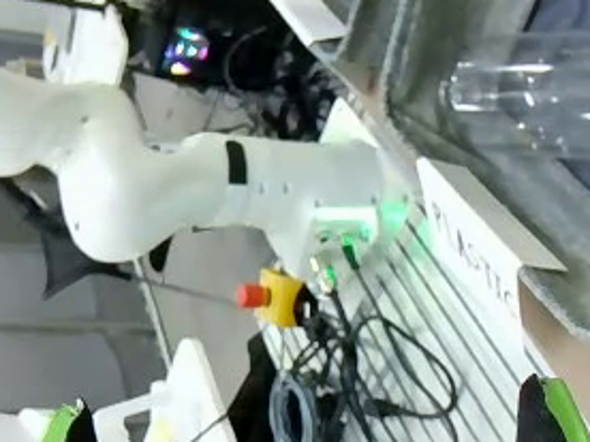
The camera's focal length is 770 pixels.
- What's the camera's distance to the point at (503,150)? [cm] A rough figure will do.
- Its depth is about 57 cm.
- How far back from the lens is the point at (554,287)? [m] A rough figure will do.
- 0.44 m from the camera.
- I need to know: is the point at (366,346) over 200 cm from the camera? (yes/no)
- no
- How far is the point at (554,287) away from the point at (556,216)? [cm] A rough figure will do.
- About 9 cm apart.
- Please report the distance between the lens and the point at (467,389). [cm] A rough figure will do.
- Around 81 cm.
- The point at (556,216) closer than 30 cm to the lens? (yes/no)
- no
